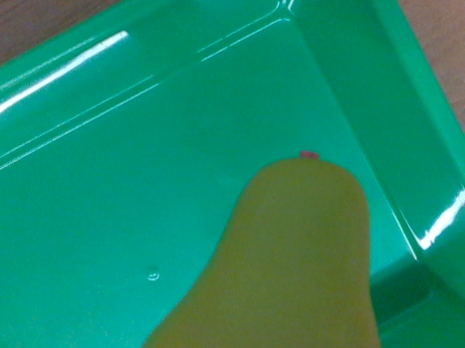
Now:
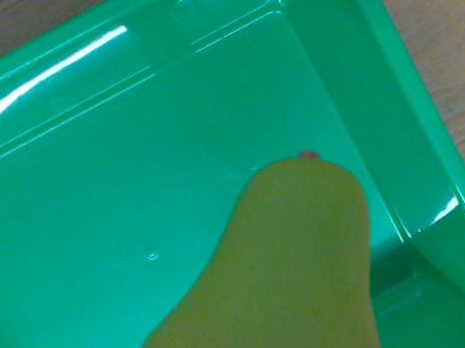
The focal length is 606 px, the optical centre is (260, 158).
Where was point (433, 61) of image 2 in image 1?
[451, 71]
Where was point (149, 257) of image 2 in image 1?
[150, 277]
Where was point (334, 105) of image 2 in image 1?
[345, 118]
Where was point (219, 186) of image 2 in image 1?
[224, 202]
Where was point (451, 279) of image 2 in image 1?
out of view
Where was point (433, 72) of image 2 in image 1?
[451, 82]
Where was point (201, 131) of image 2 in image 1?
[205, 145]
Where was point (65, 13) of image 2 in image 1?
[62, 20]
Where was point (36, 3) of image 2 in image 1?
[31, 9]
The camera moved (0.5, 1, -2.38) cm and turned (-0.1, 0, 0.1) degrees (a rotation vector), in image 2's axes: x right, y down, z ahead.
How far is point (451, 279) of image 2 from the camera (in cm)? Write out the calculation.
Match in image 1: out of view, so can't triangulate
Depth by eye ≈ 41.9 cm
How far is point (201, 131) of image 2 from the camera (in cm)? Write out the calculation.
Match in image 1: (205, 145)
Lens distortion: small
Without the rotation = (205, 145) rotated by (0.1, 0, -0.1) degrees = (205, 144)
Disparity in y = 144 − 131 = 13 px
Pixels from centre = 144 − 158 = -14 px
Depth = (focal length × move down − pixels from centre × move ahead) / disparity = (606 × 1 − (-14) × (-2.38)) / 13 = (606 − 33.32) / 13 = 572.68 / 13 = 44.1 cm
